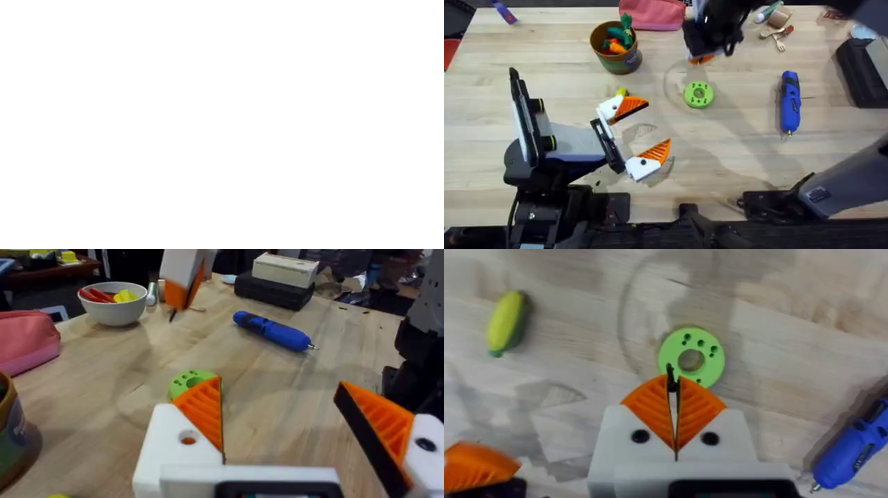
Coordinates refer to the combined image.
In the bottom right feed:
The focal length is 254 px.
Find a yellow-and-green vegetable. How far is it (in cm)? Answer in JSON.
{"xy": [506, 320], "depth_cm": 31.3}
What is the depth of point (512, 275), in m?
0.323
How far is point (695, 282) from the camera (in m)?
0.322
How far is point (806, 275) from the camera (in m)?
0.318
